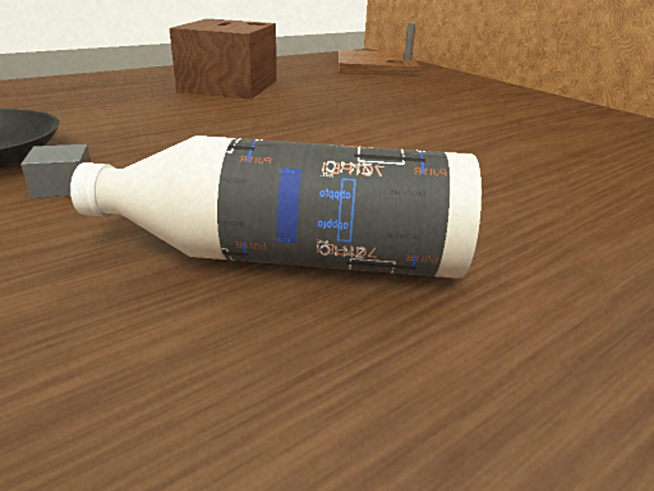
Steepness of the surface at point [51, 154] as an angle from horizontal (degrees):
0°
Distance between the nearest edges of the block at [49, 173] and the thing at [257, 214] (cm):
6 cm
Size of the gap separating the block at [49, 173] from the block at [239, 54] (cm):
26 cm
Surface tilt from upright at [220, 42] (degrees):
0°
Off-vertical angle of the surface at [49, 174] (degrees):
0°
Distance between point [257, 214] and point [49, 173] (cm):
19 cm
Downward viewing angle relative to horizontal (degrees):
31°
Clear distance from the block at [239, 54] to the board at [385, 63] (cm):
11 cm
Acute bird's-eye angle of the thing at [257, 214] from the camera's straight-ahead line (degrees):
86°
